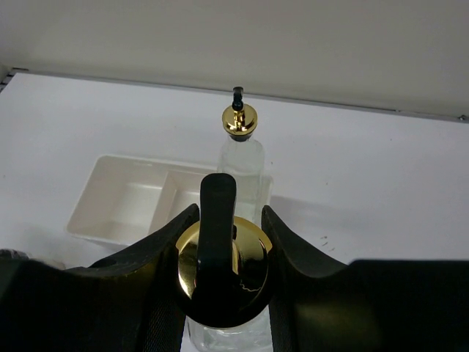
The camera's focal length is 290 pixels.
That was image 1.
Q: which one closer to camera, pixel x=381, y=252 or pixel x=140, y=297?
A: pixel x=140, y=297
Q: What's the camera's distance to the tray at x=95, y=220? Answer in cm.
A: roughly 47.7 cm
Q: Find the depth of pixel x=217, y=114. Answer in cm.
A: roughly 62.3 cm
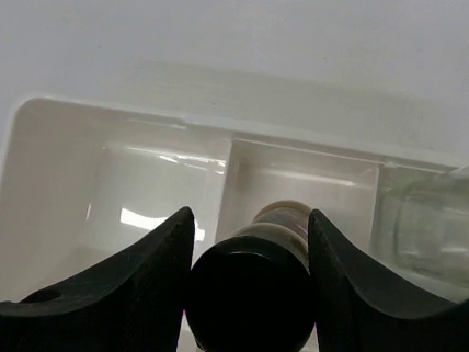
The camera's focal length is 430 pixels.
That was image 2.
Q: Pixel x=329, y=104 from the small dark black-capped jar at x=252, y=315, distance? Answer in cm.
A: roughly 22.1 cm
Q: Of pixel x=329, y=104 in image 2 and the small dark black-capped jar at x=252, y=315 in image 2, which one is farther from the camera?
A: pixel x=329, y=104 in image 2
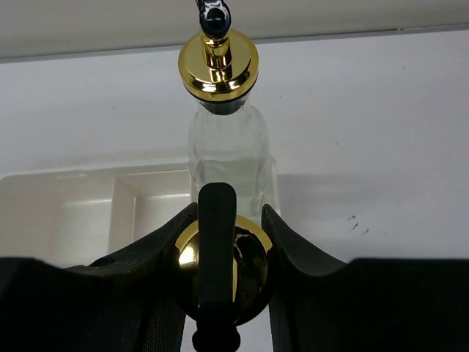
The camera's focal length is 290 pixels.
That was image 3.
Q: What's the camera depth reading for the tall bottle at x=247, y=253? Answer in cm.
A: roughly 9.6 cm
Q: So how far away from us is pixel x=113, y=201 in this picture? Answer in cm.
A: roughly 31.0 cm
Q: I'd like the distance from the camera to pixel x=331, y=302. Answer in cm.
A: roughly 4.4 cm
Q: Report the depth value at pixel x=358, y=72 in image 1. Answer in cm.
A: roughly 55.4 cm
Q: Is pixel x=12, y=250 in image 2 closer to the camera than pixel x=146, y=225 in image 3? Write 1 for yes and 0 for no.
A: 1
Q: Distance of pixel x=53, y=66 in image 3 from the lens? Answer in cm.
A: roughly 47.0 cm
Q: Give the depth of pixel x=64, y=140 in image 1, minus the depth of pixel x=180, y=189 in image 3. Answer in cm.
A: 25.5 cm
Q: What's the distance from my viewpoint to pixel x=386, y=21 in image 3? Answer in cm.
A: roughly 45.9 cm
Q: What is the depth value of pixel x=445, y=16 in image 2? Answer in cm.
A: roughly 31.4 cm
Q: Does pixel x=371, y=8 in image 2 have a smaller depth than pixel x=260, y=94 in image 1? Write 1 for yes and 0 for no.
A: 1
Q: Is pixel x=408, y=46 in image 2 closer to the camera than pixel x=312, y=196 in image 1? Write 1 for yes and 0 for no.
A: 1
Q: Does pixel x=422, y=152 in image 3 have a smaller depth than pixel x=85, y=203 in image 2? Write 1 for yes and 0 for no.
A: 0
